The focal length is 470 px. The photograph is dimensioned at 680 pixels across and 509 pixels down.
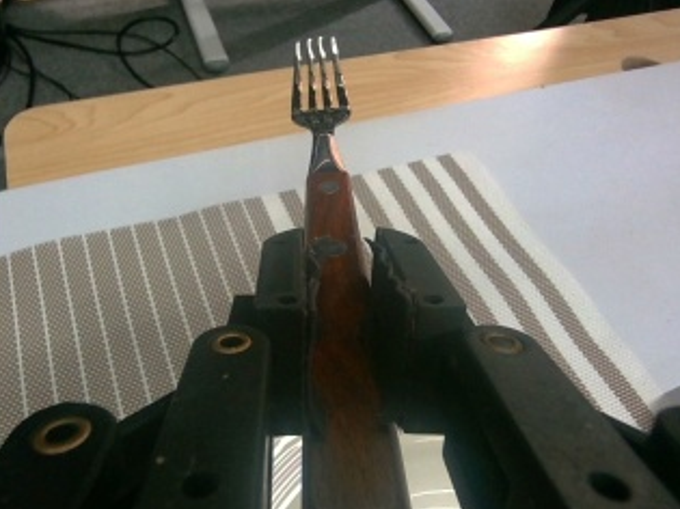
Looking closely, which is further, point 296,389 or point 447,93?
point 447,93

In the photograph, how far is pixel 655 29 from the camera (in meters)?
0.504

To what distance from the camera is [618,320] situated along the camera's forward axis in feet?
0.891

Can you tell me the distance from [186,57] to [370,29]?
578 millimetres

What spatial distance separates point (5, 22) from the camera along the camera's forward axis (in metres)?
1.182

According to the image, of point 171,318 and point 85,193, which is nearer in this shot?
point 171,318

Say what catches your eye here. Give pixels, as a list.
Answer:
- fork (320,93)

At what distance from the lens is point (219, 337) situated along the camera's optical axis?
74mm

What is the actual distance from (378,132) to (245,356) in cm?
27.5

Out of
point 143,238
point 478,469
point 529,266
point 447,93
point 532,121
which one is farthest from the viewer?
point 447,93

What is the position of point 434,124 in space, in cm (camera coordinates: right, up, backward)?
(6.6, 9.2, -33.8)

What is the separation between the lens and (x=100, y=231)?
9.46 inches

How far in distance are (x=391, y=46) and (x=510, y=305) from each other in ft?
4.412

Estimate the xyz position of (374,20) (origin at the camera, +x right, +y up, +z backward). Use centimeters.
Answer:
(10.6, 74.4, -149.4)

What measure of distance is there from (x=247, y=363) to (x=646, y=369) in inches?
10.21

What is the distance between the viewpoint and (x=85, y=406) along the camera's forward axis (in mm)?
60

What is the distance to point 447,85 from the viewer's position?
397 millimetres

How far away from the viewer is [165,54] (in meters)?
1.250
